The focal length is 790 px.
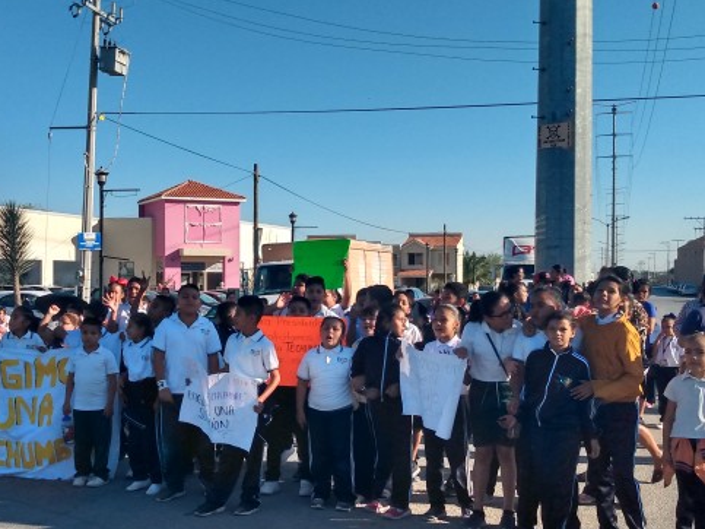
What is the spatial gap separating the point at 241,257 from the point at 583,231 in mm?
43968

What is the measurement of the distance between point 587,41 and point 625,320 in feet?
36.0

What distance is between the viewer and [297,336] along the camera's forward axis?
8285 mm

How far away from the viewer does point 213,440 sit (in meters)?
6.75

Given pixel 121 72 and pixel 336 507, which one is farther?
pixel 121 72

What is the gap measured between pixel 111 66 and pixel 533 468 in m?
21.1

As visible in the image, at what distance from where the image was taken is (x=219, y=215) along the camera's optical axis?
53210 mm

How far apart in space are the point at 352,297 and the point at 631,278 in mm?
7437

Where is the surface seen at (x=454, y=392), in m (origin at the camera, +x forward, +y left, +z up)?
(6.51, -0.82, -1.05)

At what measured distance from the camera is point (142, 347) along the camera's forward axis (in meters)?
7.48

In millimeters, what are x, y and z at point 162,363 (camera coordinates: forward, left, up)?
(7122, 1760, -916)

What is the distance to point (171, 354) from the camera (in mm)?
7145

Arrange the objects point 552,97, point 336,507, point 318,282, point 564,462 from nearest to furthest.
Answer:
point 564,462 < point 336,507 < point 318,282 < point 552,97

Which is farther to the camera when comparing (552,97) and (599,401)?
(552,97)

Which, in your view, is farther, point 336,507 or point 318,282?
point 318,282

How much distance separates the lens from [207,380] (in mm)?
6873

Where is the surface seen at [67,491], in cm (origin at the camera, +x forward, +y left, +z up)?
(719, 272, -217)

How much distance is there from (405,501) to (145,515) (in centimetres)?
220

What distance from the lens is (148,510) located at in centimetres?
657

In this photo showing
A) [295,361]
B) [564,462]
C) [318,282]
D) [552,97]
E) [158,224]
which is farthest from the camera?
[158,224]

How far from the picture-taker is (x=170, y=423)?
712 centimetres

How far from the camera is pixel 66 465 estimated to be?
7.69 meters

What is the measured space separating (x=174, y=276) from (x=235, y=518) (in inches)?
1768
